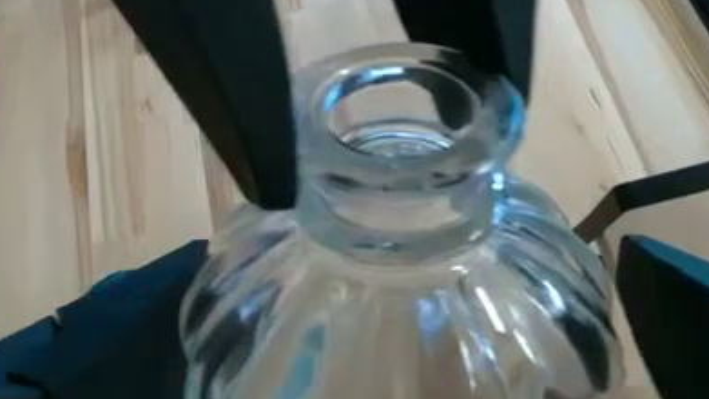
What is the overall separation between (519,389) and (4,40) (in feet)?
1.812

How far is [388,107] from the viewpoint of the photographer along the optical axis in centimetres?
7.1

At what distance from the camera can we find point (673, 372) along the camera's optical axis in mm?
91

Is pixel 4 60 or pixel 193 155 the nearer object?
pixel 193 155

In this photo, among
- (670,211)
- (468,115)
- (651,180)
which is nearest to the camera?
(468,115)

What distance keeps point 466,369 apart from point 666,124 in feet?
1.389

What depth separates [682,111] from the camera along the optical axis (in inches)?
16.89

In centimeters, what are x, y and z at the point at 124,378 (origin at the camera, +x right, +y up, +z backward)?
(-2.8, -2.2, -7.4)

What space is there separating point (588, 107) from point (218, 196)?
28.3 centimetres

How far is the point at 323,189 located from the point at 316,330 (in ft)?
0.063

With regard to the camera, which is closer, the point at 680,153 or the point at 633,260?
the point at 633,260

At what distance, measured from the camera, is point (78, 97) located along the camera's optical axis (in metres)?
0.471

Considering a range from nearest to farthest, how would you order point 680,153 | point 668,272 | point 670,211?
1. point 668,272
2. point 670,211
3. point 680,153

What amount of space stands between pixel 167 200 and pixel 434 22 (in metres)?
0.390

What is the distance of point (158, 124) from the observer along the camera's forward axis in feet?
1.497

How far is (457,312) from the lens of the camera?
70mm

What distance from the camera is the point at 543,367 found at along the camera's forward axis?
0.073 m

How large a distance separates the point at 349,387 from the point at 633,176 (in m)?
0.398

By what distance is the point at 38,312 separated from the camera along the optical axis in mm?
413

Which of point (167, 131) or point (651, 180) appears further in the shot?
point (167, 131)

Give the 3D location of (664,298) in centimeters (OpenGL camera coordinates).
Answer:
(4.8, -1.5, -9.1)

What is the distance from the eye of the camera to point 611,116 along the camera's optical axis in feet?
1.415

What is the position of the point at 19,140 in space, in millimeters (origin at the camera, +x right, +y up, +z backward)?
(-262, 47, -460)
